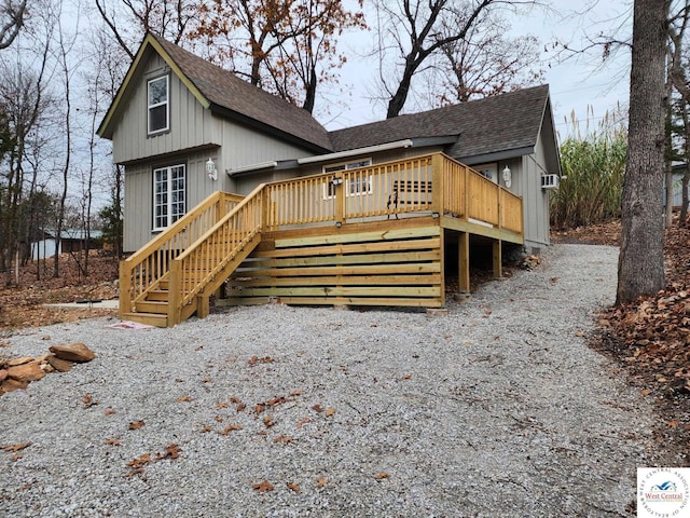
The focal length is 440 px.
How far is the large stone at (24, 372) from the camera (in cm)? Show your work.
Edges: (9, 379), (44, 370)
Actual span ≈ 35.2 cm
Span in pixels = √((44 − 9)² + (379 − 370)²) = 36 px
Depth = focal length × actual span ÷ span in pixels = 440 × 35.2 ÷ 36 = 430.2 cm
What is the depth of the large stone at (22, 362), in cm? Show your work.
Edges: (8, 364), (33, 359)
Actual span ≈ 26.5 cm
Span in pixels = √((33 − 8)² + (364 − 359)²) = 25 px
Depth = focal length × actual span ÷ span in pixels = 440 × 26.5 ÷ 25 = 466.4 cm
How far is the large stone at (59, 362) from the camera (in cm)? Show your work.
Edges: (45, 359), (71, 369)
Actual span ≈ 27.6 cm
Span in pixels = √((71 − 45)² + (369 − 359)²) = 28 px
Depth = focal length × actual span ÷ span in pixels = 440 × 27.6 ÷ 28 = 433.7 cm
